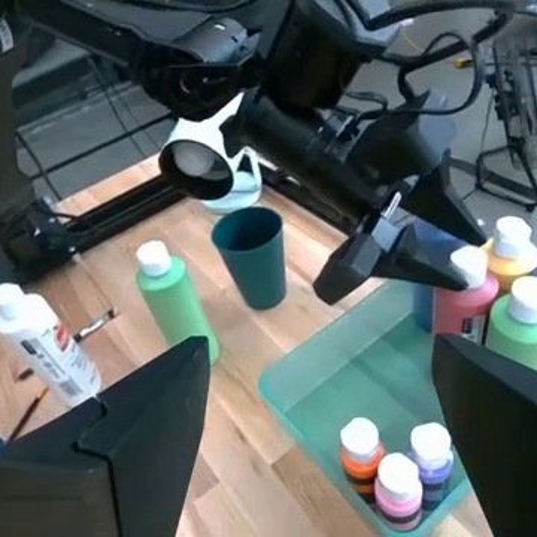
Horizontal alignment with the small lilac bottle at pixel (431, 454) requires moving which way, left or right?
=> Right.
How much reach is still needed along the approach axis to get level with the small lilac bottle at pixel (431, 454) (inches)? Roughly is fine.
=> ~7 in.
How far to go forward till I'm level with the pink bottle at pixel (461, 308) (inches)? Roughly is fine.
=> ~10 in.
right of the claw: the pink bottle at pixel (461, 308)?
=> Yes.
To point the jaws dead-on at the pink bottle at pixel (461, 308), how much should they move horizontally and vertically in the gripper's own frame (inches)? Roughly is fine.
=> Right: 5 in, then down: 4 in.
